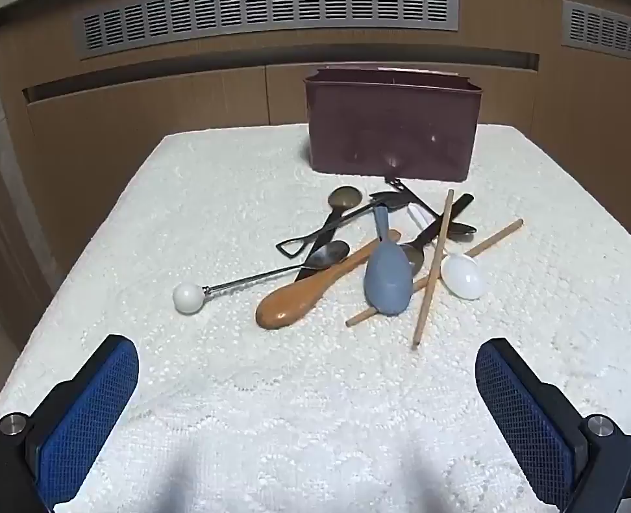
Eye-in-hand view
Query: For this image, determine the depth of the white ball at pixel (191,298). Report lengths in cm. Reply in plain English.
Result: Maybe 26.7 centimeters.
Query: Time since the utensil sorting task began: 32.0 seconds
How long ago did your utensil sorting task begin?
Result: It began 32.0 seconds ago.
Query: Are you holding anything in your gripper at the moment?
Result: No, my gripper is open and isn't holding anything.
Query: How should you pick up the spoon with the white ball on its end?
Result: Grasp its thin handle and lift gently
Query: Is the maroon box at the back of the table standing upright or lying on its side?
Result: Standing upright
Query: depth from camera for the spot at (220,8)
Report lengths in cm. Reply in plain English.
Result: I'd estimate 47.4 centimeters.
